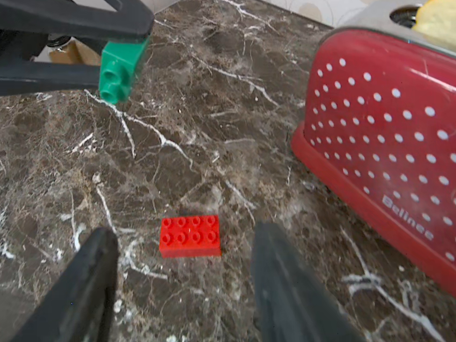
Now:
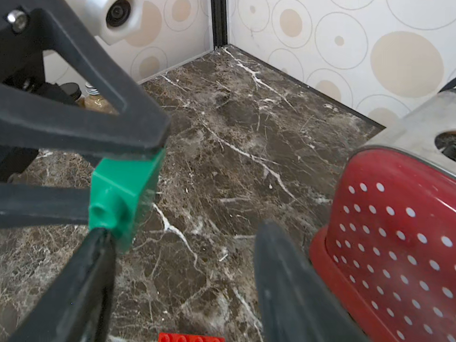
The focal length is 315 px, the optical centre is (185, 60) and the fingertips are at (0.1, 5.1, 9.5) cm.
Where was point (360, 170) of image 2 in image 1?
[326, 52]
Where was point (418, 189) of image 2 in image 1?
[372, 54]
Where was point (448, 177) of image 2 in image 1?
[397, 39]
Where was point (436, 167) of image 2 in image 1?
[388, 33]
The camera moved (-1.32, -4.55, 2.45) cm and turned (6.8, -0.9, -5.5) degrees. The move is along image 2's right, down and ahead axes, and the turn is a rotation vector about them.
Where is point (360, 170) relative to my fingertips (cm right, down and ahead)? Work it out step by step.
Same point in image 1: (326, 52)
Lens distortion: small, but non-square pixels can throw off triangulation
Depth by eye ≈ 26.5 cm
Right of the camera ≈ 14.7 cm
Down from the camera ≈ 8.6 cm
Offset = (right, down, depth) - fingertips = (14.7, 8.6, 26.5) - (0.1, 5.1, 9.5) = (14.6, 3.5, 17.0) cm
Between the fingers? no
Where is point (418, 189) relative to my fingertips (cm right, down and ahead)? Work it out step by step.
Same point in image 1: (372, 54)
Lens distortion: small, but non-square pixels can throw off triangulation
Depth by eye ≈ 22.3 cm
Right of the camera ≈ 16.5 cm
Down from the camera ≈ 8.5 cm
Offset = (right, down, depth) - fingertips = (16.5, 8.5, 22.3) - (0.1, 5.1, 9.5) = (16.4, 3.4, 12.8) cm
Between the fingers? no
